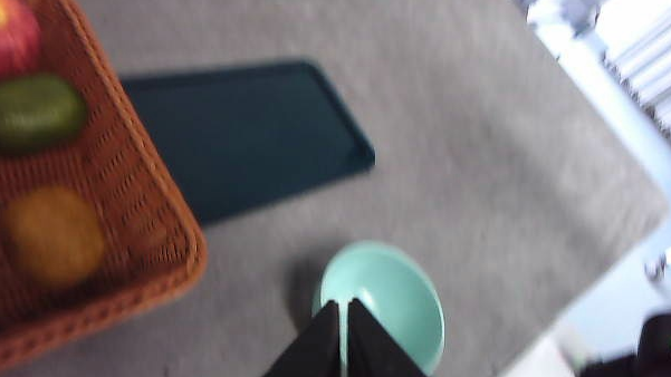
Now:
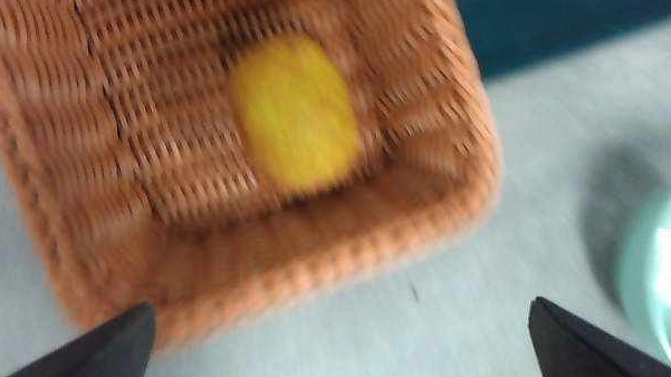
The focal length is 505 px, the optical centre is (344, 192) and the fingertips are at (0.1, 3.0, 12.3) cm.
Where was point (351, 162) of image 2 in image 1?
[98, 259]
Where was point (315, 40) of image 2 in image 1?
[71, 191]
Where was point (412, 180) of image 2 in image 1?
[148, 273]
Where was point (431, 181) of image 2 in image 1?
[160, 270]
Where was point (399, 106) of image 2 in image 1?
[137, 233]
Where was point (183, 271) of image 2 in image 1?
out of view
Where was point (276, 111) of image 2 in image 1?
[38, 224]
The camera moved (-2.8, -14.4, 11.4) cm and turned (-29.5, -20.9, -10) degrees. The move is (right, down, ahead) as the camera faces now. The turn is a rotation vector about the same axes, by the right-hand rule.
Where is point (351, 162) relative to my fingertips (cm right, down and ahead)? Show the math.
Same point in image 1: (98, 259)
Lens distortion: small
Corrected for the turn = (98, 259) rotated by (29.5, 20.9, 10) degrees = (307, -35)
Parallax in y = -35 - 162 = -197 px
Pixels from centre = -35 - 192 = -227 px
Depth = (focal length · move down - pixels from centre · move ahead) / parallax = (505 · (-14.4) - (-227) · 11.4) / (-197) = (-7272 - (-2587.8)) / (-197) = -4684.2 / (-197) = 23.8 cm
Right of the camera = (x - centre x) · depth / focal length = (351 - 344) · 23.8 / 505 = 0.3 cm
Down from the camera = (y - centre y) · depth / focal length = (162 - 192) · 23.8 / 505 = -1.4 cm
Offset = (right, down, depth) - fingertips = (0.3, -1.4, 23.8) - (0.1, 3.0, 12.3) = (0.2, -4.4, 11.5) cm
Between the fingers? no
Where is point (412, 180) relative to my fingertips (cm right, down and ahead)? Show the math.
Same point in image 1: (148, 273)
Lens distortion: small
Corrected for the turn = (148, 273) rotated by (29.5, 20.9, 10) degrees = (351, -14)
Parallax in y = -14 - 180 = -194 px
Pixels from centre = -14 - 192 = -206 px
Depth = (focal length · move down - pixels from centre · move ahead) / parallax = (505 · (-14.4) - (-206) · 11.4) / (-194) = (-7272 - (-2348.4)) / (-194) = -4923.6 / (-194) = 25.4 cm
Right of the camera = (x - centre x) · depth / focal length = (412 - 344) · 25.4 / 505 = 3.4 cm
Down from the camera = (y - centre y) · depth / focal length = (180 - 192) · 25.4 / 505 = -0.6 cm
Offset = (right, down, depth) - fingertips = (3.4, -0.6, 25.4) - (0.1, 3.0, 12.3) = (3.3, -3.6, 13.1) cm
Between the fingers? no
